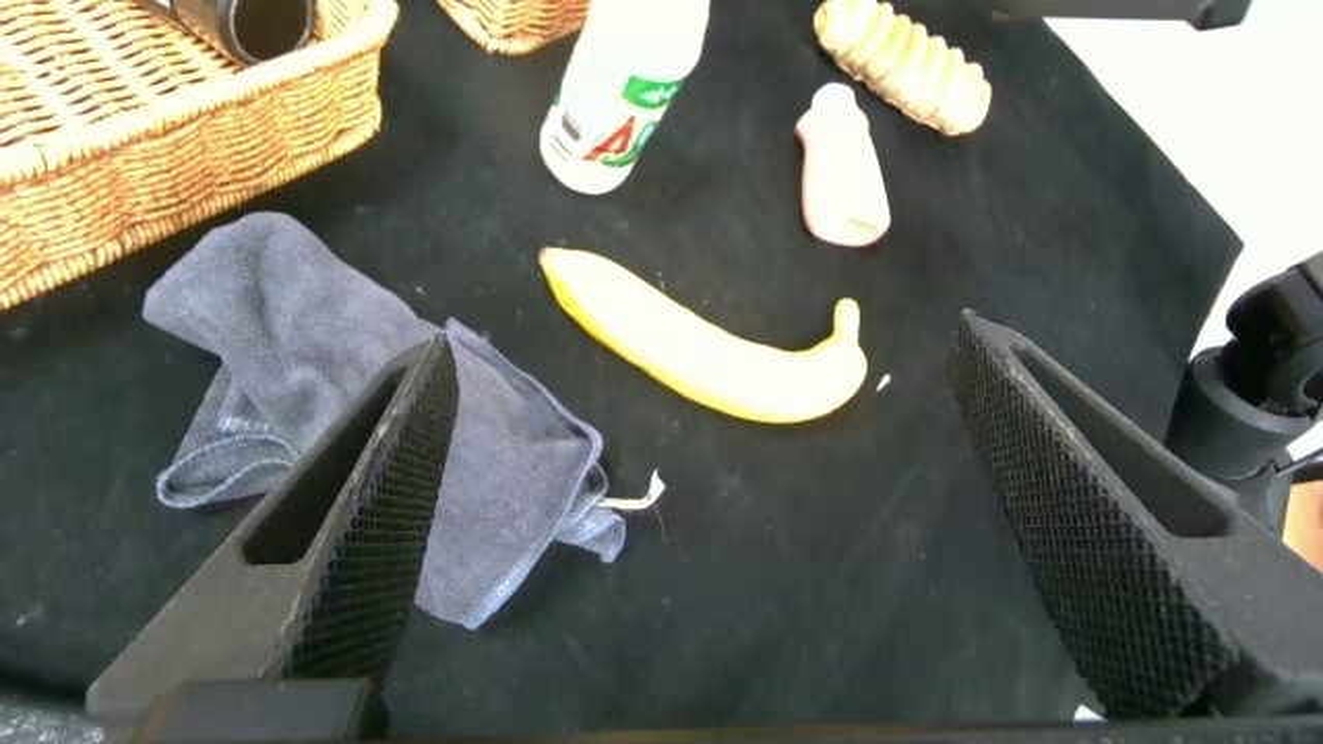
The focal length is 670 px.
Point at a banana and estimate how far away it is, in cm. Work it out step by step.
Pixel: (770, 385)
Endpoints: (570, 318), (865, 372)
Apparent span = √((865 − 570)² + (372 − 318)²) = 300 px
True span ≈ 15.8 cm
Depth = focal length × true span / apparent span = 670 × 15.8 / 300 = 35.3 cm
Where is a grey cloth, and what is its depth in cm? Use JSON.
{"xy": [259, 298], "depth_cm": 23.9}
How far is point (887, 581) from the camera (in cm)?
33.9
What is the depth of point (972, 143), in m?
0.52
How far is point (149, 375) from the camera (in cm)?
25.0
